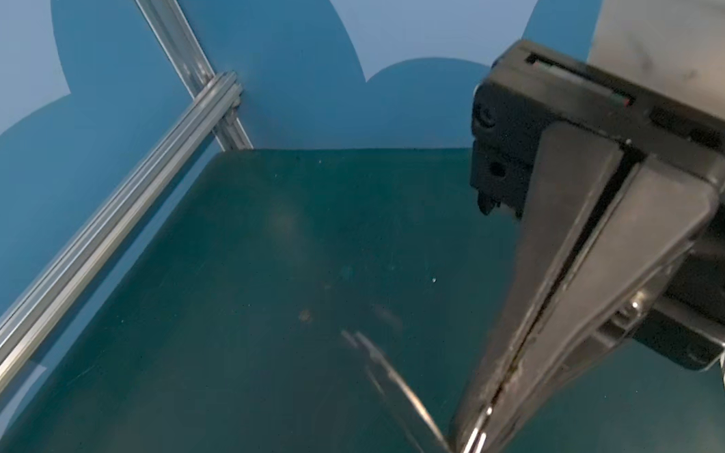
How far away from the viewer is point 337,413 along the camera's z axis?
1.453 feet

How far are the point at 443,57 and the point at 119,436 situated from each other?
55.8 centimetres

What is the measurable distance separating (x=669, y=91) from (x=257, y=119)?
2.470ft

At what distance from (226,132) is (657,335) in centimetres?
77.7

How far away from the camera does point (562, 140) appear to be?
0.126 metres

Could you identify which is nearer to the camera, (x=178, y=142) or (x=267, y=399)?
(x=267, y=399)

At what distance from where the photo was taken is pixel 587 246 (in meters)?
0.107

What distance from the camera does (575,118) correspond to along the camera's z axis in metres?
0.127

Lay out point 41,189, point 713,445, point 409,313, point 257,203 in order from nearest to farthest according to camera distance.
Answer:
point 713,445 → point 409,313 → point 41,189 → point 257,203

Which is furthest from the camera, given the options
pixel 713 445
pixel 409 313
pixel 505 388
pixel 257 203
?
pixel 257 203

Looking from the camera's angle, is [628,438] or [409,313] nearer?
[628,438]

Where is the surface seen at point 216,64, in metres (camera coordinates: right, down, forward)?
(-0.207, -0.222, 0.779)

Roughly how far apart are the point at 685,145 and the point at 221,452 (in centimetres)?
45.8

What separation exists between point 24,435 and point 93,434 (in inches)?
3.10

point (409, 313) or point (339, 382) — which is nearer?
point (339, 382)

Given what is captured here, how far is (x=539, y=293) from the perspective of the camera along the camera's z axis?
0.350 feet

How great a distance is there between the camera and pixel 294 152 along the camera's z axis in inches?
30.44

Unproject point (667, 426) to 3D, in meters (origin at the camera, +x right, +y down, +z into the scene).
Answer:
(0.263, 0.161, 0.339)

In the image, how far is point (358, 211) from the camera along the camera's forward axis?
63.6 cm

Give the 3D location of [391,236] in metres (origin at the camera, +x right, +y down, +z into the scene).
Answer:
(0.041, 0.015, 0.587)

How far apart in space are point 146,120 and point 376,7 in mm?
349

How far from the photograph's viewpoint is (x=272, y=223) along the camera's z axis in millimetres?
663

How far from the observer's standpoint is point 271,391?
0.481 metres
